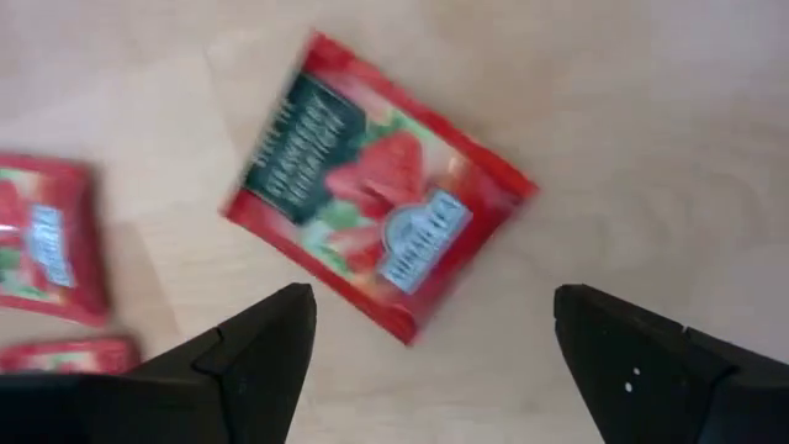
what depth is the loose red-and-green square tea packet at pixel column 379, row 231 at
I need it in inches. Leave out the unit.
4.8
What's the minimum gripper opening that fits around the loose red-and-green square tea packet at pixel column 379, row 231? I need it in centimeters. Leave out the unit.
7.5
